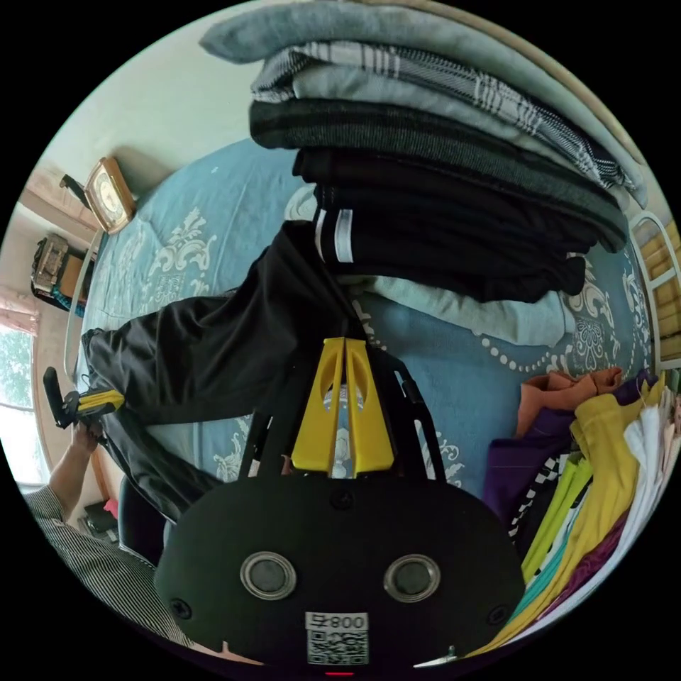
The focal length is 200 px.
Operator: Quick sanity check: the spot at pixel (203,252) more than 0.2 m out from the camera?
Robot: yes
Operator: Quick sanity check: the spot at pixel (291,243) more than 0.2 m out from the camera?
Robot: no
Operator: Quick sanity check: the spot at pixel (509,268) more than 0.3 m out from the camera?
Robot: no
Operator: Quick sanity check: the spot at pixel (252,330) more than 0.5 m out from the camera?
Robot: no
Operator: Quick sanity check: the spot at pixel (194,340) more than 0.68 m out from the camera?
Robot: no
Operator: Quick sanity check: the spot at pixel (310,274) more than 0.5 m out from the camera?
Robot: no
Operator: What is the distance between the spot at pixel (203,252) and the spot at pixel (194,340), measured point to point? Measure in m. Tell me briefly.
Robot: Looks like 0.18 m.
